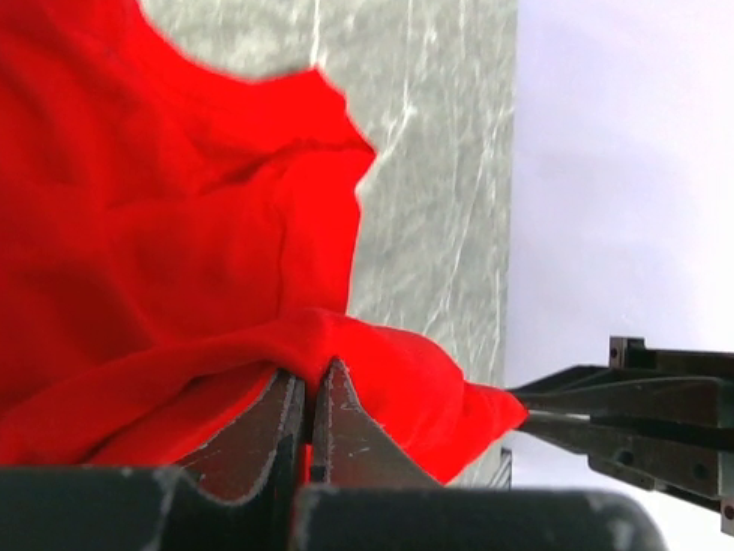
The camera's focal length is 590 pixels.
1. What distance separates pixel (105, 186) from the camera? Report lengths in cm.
22.6
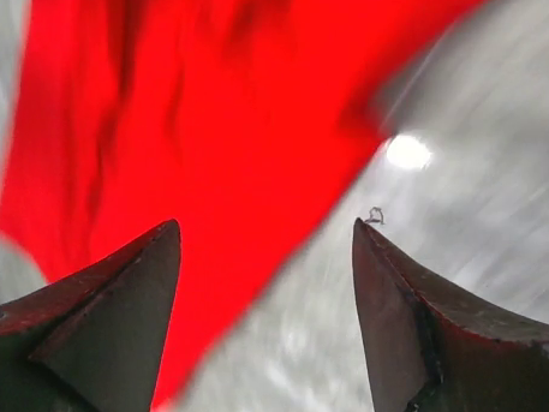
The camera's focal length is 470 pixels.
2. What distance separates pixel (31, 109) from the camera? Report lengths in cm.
34.6
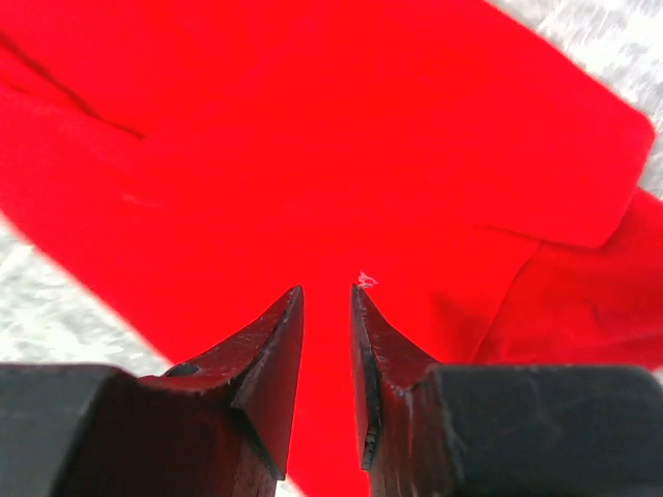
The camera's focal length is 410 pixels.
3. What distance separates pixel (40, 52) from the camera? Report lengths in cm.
20.9
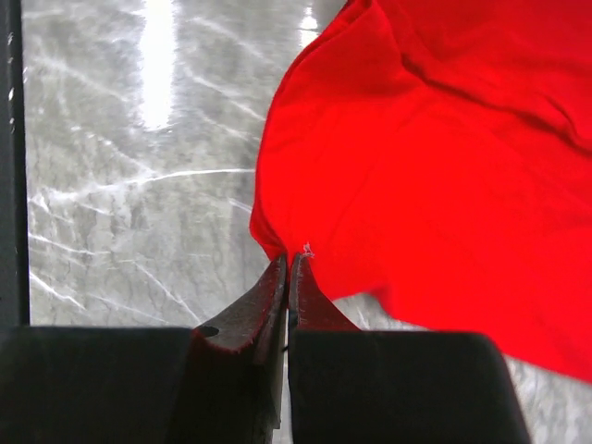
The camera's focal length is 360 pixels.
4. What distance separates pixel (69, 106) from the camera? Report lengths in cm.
18.5
